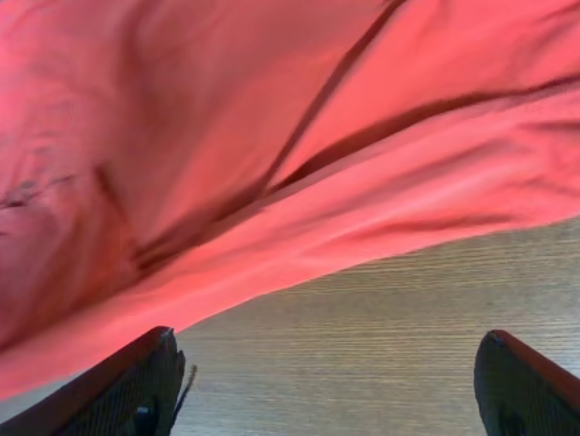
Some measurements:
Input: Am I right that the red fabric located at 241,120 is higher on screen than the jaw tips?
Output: Yes.
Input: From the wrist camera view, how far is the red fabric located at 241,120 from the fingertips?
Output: Close to 26.9 centimeters.
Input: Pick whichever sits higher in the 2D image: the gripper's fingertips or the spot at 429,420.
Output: In the 2D image, the gripper's fingertips appear higher than the spot at 429,420.
